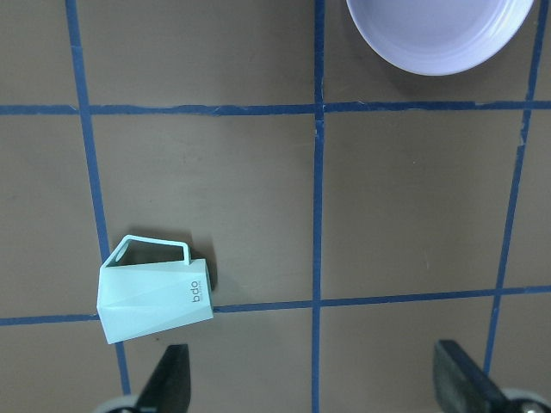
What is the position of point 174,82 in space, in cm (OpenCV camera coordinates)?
(-10.5, -12.8, 40.7)

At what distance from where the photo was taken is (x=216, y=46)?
40.1 cm

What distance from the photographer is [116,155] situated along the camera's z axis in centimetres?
42.1

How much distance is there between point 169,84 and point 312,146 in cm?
16.4

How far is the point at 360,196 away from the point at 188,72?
0.232m

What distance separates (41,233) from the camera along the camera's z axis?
1.430ft

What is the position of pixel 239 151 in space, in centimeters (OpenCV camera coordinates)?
(-4.1, -6.1, 43.4)

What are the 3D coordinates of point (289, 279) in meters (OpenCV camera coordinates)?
(0.014, 0.086, 0.485)

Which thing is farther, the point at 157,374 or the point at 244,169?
the point at 244,169

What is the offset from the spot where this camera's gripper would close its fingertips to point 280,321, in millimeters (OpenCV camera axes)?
(-9, 84, 340)

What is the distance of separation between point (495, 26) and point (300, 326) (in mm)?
402

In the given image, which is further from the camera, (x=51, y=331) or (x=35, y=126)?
(x=51, y=331)

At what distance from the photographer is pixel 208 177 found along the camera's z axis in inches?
17.27

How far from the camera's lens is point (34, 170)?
0.417 metres

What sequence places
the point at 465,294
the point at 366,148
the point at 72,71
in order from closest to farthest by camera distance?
1. the point at 72,71
2. the point at 366,148
3. the point at 465,294

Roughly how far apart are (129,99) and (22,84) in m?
0.102

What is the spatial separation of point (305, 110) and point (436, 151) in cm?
16.1

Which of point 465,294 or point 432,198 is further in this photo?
point 465,294

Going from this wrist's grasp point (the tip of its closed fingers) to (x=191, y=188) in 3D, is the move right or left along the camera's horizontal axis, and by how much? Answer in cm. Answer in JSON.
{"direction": "left", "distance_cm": 10.7}

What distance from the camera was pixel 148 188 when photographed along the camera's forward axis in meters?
0.435

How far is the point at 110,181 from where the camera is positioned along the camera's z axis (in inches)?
16.86

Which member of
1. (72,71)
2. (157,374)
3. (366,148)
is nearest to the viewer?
(157,374)

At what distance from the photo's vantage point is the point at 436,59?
413mm

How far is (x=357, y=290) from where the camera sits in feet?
1.637

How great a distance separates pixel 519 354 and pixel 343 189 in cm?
35.8

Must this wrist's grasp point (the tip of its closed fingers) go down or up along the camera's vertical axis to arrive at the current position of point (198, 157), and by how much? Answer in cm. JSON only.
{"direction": "up", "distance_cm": 11.2}

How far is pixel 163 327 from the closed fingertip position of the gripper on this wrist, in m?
0.290
